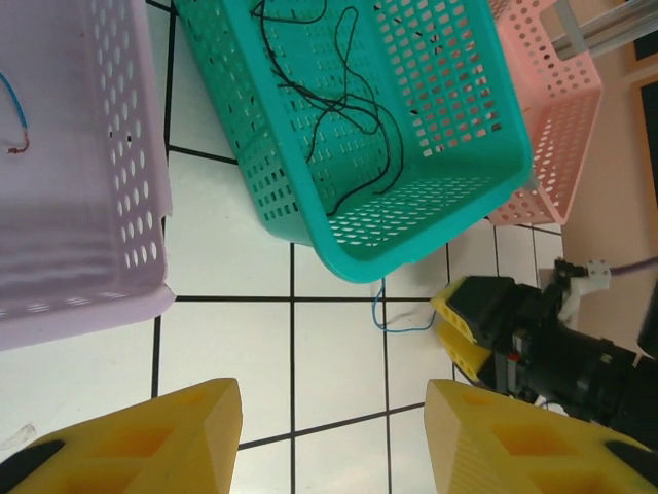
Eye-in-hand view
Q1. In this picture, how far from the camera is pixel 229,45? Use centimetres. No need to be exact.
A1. 22

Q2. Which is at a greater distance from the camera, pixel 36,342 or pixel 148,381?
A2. pixel 148,381

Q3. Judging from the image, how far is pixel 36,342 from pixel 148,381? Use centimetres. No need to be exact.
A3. 11

